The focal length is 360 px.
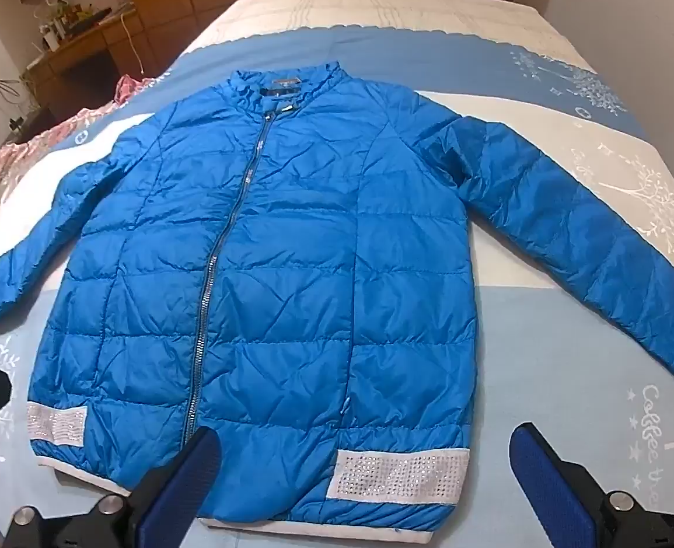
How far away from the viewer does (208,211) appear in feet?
1.19

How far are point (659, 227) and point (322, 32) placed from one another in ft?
2.32

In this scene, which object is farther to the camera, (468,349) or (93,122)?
(93,122)

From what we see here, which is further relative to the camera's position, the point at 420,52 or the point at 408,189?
the point at 420,52

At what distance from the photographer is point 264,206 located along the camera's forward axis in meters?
0.36

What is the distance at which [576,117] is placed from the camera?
46.3 centimetres

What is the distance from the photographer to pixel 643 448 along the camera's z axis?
210mm

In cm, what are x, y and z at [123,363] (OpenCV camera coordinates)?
(-20.0, 7.5, 28.2)

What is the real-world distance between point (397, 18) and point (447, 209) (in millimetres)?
645

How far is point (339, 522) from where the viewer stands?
208mm

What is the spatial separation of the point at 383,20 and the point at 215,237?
26.74 inches

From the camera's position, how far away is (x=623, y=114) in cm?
48.9

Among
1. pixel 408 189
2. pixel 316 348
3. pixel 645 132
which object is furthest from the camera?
pixel 645 132

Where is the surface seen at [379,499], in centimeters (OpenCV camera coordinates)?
(2.7, 15.3, 20.9)

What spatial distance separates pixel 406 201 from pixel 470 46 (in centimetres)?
51.0

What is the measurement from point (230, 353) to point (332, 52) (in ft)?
1.85

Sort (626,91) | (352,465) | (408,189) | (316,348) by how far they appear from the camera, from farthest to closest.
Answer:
(626,91) → (408,189) → (316,348) → (352,465)

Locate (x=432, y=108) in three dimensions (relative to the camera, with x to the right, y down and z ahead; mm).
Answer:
(122, -226, 434)

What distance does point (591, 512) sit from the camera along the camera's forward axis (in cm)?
5.1

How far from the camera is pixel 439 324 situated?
27.4 cm

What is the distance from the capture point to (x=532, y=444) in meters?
0.08

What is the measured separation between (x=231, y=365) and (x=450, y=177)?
0.28 metres
